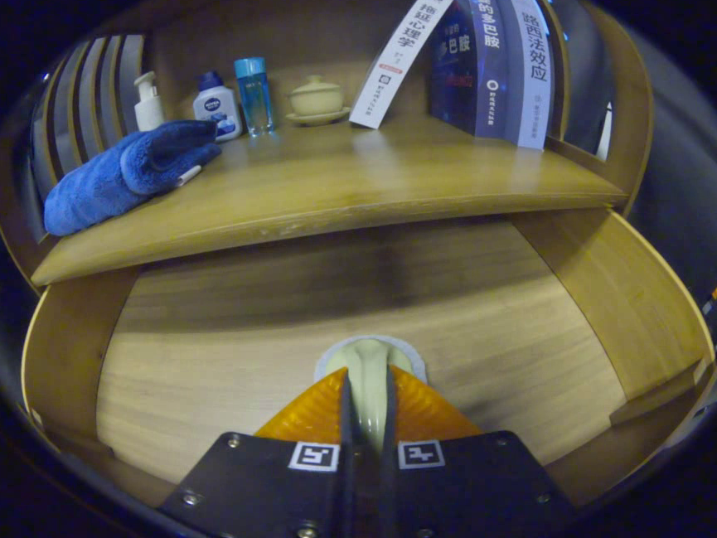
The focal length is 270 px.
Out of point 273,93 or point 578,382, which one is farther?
point 273,93

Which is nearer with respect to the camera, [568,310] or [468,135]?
[568,310]

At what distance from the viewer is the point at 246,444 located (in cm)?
6.1

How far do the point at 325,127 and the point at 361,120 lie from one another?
63mm

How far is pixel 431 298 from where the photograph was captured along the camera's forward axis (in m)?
0.224

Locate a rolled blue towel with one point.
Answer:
(121, 174)

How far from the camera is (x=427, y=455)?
0.189ft

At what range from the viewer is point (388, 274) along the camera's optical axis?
249 mm

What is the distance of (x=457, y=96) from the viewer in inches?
9.25

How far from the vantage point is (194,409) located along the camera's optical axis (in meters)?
0.157

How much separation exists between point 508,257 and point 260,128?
35.6 centimetres

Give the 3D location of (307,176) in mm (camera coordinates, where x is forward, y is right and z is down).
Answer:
(161, -33, -67)

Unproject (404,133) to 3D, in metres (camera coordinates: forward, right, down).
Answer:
(0.233, 0.044, -0.152)

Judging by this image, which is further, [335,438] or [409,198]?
[409,198]

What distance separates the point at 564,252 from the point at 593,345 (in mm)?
107

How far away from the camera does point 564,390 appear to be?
13.9 centimetres

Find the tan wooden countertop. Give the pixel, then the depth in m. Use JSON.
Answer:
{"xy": [332, 185], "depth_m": 0.146}

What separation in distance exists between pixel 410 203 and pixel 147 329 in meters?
0.288

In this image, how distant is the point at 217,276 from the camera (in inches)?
10.51
